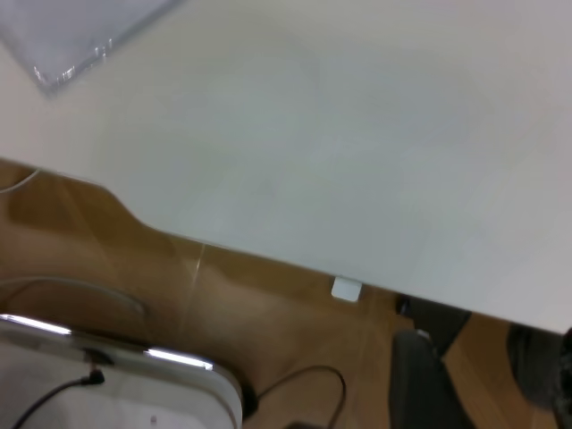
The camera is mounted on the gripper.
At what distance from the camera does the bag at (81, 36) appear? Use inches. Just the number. 17.7
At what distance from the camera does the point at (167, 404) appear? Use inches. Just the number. 18.7
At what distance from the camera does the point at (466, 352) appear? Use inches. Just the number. 22.6
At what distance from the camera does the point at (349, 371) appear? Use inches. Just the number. 22.5
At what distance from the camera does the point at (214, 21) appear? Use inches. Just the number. 18.1
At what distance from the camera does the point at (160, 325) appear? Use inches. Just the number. 22.4
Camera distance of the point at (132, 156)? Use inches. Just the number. 17.4
